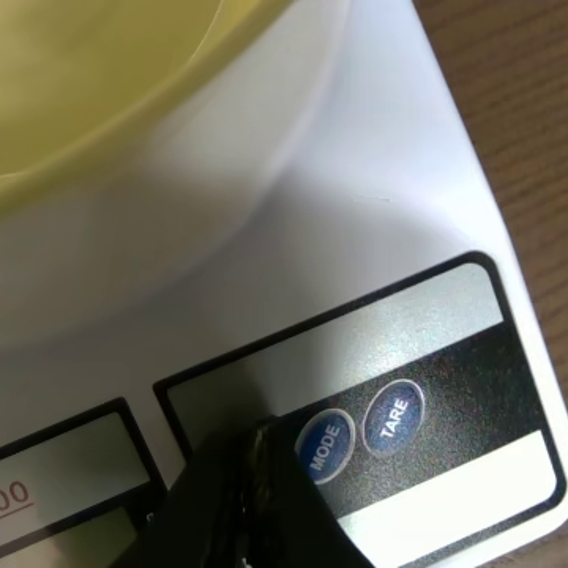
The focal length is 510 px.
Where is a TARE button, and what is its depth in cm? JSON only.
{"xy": [395, 412], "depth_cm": 9.8}
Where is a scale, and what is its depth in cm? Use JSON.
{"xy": [346, 325], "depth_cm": 9.5}
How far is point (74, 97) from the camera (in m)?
0.088
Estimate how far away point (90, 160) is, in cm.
8.7
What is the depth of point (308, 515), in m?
0.064
